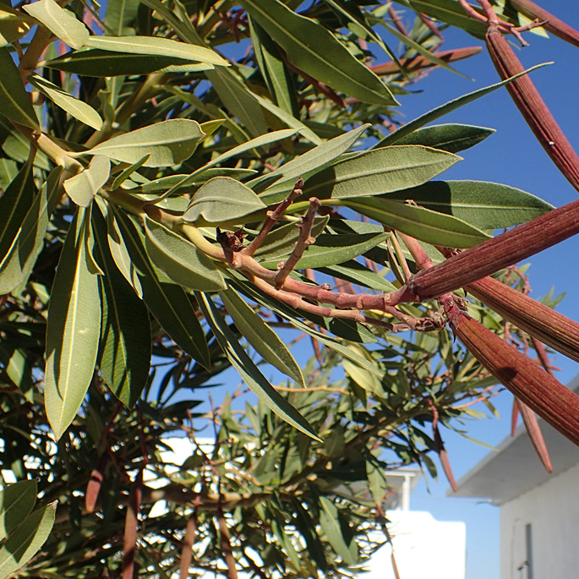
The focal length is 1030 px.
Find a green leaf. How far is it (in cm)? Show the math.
Location: (70, 330)
Opposite edges: (58, 438), (83, 208)
Span in the image = sqrt((83 - 58)^2 + (438 - 208)^2) = 231 px
Real span: about 11.3 cm
Distance = focal length * real span / span in the image = 1030 * 11.3 / 231 = 50.4 cm
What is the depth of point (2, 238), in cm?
50.3
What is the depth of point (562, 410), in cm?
32.7
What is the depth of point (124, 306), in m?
0.564
